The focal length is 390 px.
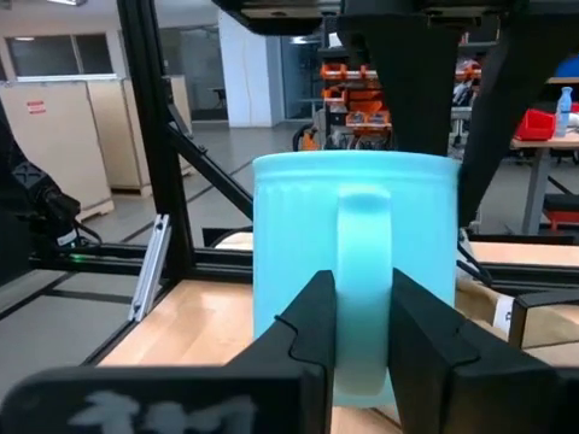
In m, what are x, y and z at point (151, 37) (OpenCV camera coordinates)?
(-0.174, -0.227, 0.504)

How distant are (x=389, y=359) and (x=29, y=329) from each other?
238.9 centimetres

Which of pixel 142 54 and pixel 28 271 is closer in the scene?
pixel 142 54

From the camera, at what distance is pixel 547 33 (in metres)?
0.115

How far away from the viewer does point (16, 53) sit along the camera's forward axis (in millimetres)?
4066

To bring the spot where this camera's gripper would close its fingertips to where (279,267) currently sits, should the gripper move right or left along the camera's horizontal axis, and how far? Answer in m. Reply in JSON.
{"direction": "left", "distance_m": 0.022}

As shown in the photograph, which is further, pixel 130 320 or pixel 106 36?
pixel 106 36

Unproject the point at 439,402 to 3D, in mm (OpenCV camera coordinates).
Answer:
(24, 30, 61)

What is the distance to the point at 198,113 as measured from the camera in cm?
531.4

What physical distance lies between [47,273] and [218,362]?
2.600 metres

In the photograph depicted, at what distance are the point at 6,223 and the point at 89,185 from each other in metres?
1.055

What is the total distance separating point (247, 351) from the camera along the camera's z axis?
63mm

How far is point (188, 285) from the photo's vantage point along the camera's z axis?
1.974 ft

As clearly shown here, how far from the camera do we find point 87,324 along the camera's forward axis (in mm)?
2018

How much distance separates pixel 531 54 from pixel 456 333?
0.104 metres

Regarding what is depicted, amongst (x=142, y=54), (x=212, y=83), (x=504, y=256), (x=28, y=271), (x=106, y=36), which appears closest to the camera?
(x=142, y=54)

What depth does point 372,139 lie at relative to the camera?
81.19 inches

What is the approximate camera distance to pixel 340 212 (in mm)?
102

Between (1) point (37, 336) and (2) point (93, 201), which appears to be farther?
(2) point (93, 201)

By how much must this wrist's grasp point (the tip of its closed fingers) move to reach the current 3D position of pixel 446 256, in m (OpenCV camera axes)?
(0.038, -0.005, 0.028)

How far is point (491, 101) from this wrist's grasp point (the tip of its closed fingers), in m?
0.082

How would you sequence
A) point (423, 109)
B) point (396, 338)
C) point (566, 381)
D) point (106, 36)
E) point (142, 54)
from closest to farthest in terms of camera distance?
point (566, 381), point (396, 338), point (423, 109), point (142, 54), point (106, 36)

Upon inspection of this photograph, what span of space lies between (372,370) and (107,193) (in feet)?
12.729

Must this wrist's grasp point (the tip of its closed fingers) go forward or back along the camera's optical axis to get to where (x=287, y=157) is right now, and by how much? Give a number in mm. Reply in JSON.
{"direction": "forward", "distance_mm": 26}

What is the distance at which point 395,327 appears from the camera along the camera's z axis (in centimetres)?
8.4

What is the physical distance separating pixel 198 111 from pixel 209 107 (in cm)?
15.4

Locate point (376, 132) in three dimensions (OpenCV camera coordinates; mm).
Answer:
(467, -451, 2041)
